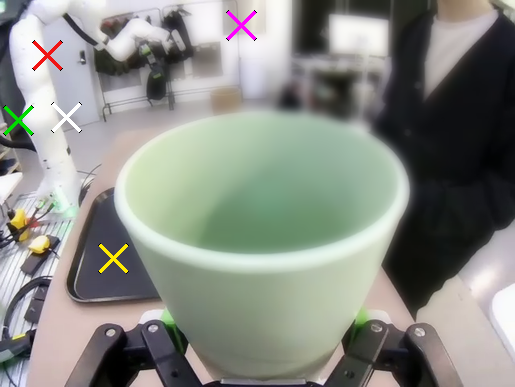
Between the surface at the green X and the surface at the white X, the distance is 133 cm.
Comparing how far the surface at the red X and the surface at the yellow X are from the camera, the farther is the surface at the red X.
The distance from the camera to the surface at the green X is 363 cm.
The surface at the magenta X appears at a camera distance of 351 cm.
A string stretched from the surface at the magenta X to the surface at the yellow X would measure 396 cm.
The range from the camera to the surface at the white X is 350 cm.
